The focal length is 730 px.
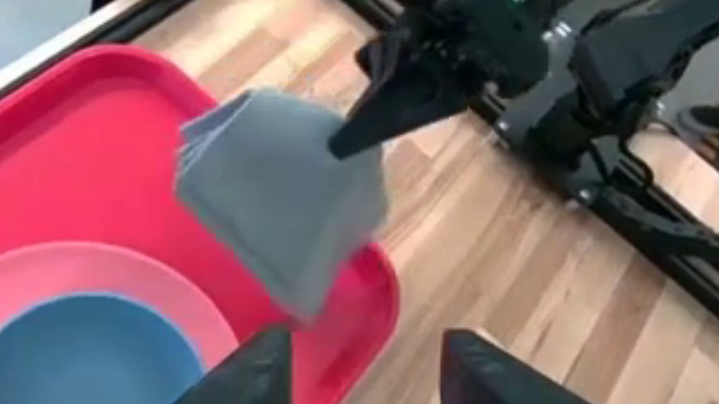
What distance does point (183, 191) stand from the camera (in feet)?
1.39

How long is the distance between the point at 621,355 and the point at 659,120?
1.060ft

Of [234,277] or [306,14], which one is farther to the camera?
[306,14]

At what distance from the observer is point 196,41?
694 millimetres

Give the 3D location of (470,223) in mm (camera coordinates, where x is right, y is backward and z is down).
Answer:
(106, -712, 21)

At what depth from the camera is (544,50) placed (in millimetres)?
377

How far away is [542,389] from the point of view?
0.281 feet

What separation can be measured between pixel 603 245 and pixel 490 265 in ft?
0.47

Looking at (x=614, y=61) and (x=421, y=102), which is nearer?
(x=421, y=102)

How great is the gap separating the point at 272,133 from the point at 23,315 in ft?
0.63

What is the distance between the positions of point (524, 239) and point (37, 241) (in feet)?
1.48

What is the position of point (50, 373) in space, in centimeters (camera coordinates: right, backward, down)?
(-20.5, -46.4, 11.4)

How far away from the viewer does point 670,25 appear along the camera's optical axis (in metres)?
0.63

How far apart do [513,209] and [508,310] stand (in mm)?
113

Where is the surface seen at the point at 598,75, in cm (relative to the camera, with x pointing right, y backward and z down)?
(21.2, -66.8, -11.2)

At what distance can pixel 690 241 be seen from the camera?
0.75m

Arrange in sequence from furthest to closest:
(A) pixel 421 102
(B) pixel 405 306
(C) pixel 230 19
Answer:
(C) pixel 230 19 > (B) pixel 405 306 > (A) pixel 421 102

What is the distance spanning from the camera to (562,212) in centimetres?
76.5

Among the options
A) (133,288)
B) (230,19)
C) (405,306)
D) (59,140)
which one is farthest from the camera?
(230,19)

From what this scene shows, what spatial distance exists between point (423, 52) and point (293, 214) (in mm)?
120

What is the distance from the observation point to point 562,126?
2.449 feet

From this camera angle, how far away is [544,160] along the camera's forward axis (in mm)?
767

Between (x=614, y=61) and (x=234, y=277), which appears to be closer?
(x=234, y=277)
